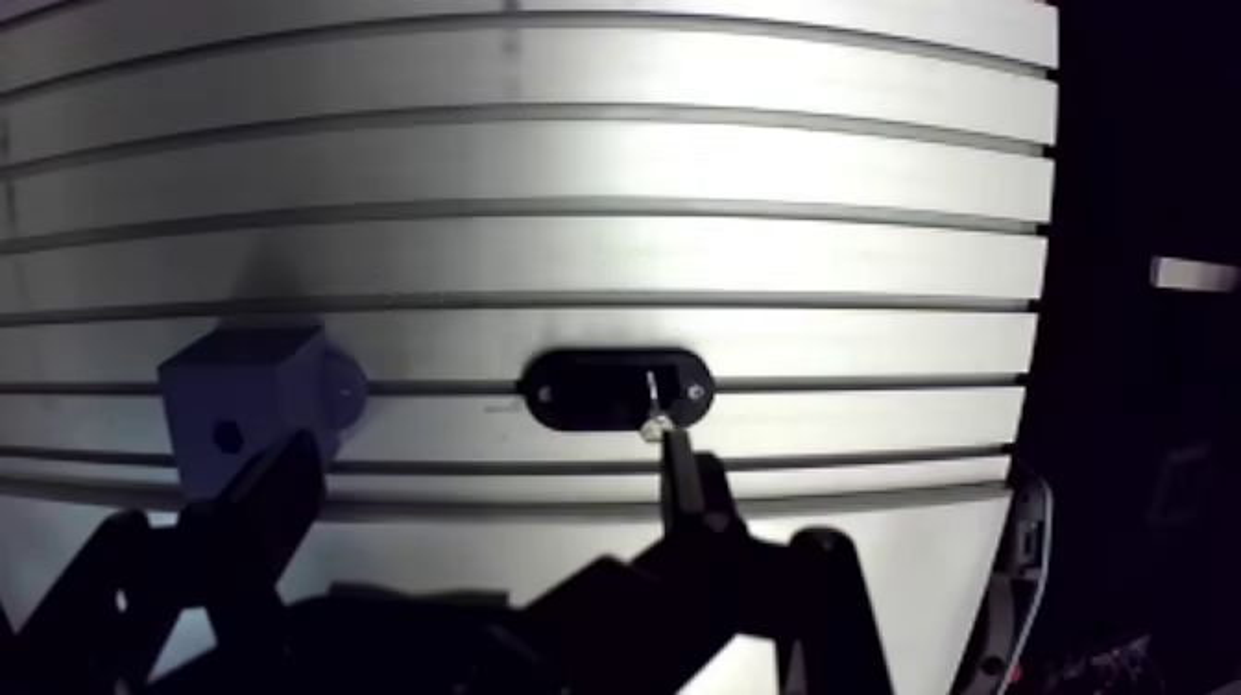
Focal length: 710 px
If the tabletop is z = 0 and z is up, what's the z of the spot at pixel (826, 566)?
27.8cm

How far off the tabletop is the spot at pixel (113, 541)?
27.1cm

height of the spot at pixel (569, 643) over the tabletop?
29.6cm

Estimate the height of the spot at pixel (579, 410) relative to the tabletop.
1.6cm

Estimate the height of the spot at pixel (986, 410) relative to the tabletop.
0.0cm

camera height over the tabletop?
37.1cm

